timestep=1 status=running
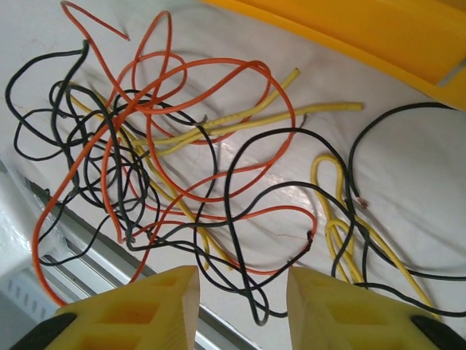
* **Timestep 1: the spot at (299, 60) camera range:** 138 millimetres.
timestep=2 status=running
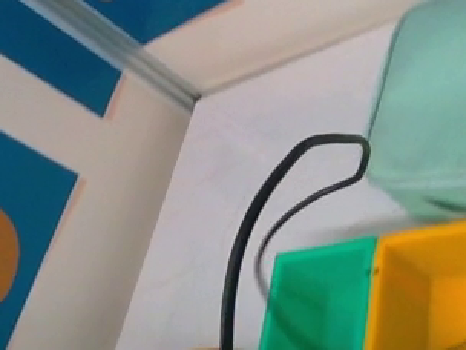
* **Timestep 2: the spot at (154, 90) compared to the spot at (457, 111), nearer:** The spot at (457, 111).
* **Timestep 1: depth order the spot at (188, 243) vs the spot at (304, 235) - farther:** The spot at (188, 243).
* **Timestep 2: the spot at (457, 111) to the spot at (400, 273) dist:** 150 millimetres.
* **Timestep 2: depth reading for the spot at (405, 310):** 521 millimetres.
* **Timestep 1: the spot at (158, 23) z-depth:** 161 millimetres.
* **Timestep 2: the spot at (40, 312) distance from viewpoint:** 890 millimetres.
